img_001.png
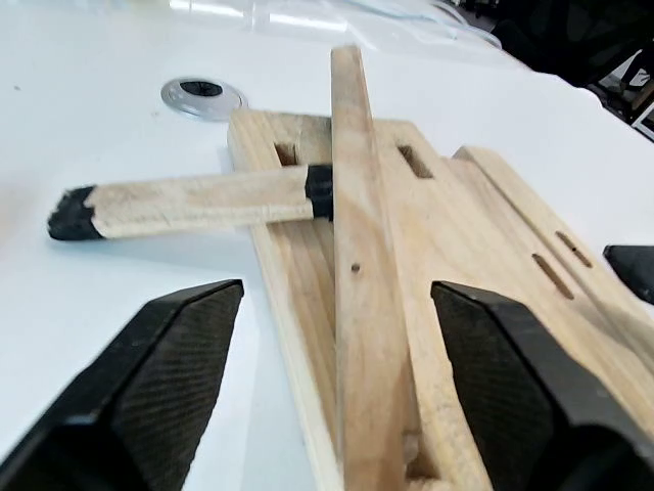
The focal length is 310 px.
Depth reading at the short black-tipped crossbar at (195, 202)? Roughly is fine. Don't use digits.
Fifteen centimetres
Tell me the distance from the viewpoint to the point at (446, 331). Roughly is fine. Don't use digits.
Nine centimetres
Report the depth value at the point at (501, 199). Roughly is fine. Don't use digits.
Twenty-three centimetres
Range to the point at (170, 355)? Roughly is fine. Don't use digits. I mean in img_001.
Six centimetres
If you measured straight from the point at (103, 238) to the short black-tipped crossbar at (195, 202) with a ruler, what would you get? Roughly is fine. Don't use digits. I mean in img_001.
Five centimetres
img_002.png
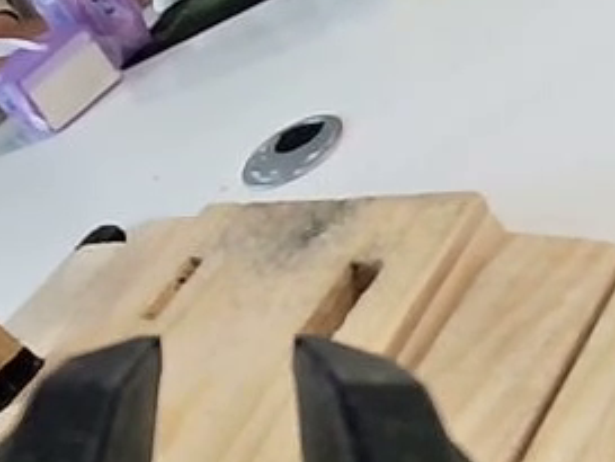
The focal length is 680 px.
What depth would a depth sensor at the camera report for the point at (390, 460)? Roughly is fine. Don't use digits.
Seven centimetres
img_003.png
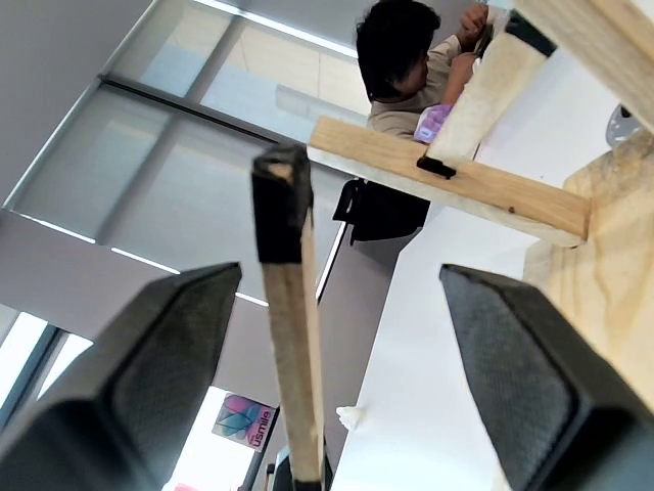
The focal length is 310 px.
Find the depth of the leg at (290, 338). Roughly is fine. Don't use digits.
Nine centimetres
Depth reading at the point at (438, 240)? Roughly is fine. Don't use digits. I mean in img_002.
Twenty-one centimetres
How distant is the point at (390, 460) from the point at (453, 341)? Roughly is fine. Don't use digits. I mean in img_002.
Twelve centimetres
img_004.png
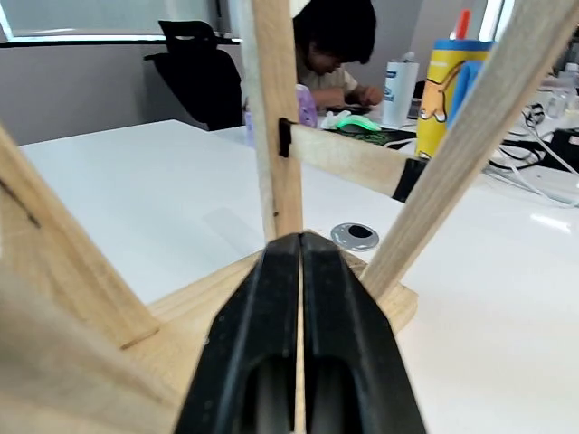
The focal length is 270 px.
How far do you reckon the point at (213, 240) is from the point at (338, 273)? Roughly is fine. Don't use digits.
Twenty-eight centimetres
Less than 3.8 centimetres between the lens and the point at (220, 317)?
No
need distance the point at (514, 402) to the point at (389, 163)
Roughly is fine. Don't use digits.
Eighteen centimetres
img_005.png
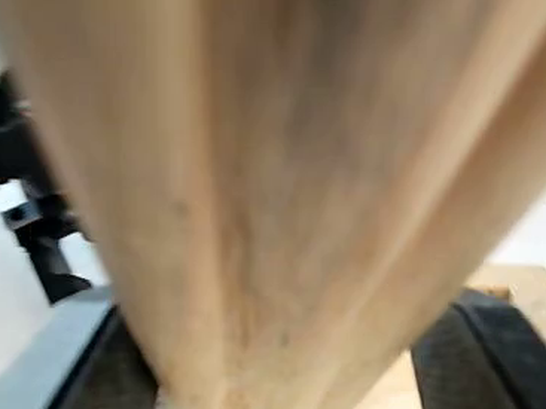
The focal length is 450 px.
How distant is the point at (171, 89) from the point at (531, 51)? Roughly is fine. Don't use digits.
Four centimetres
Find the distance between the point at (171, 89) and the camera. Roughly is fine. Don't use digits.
Five centimetres
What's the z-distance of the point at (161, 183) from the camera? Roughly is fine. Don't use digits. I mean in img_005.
Six centimetres
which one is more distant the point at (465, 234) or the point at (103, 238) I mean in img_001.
The point at (465, 234)
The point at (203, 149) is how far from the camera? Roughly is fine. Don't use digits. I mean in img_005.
Five centimetres
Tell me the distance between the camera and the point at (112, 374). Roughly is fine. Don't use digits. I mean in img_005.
Six centimetres
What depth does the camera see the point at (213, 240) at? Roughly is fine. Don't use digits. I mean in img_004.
Thirty-three centimetres
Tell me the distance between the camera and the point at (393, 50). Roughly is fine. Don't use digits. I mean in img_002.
Forty-two centimetres
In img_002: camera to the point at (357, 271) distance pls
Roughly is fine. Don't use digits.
Twenty-two centimetres
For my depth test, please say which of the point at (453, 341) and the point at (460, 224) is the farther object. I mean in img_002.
The point at (460, 224)
